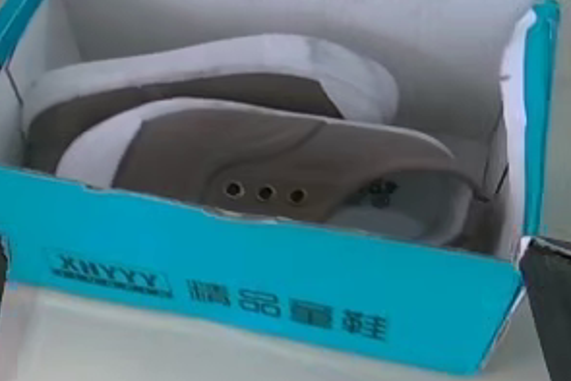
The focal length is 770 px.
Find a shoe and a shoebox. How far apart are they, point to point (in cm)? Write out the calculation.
Shoe: at (273, 70), depth ≈ 27.9 cm
Shoebox: at (455, 10), depth ≈ 28.8 cm
Gap across the image ≈ 7.5 cm
Depth gap = 28.8 - 27.9 = 0.9 cm
Straight-line distance = sqrt(gap across the image^2 + depth gap^2) = sqrt(7.5^2 + 0.9^2) = 7.6 cm
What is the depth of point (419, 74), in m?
0.31
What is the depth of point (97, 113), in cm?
31.0
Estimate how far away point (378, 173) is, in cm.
27.8
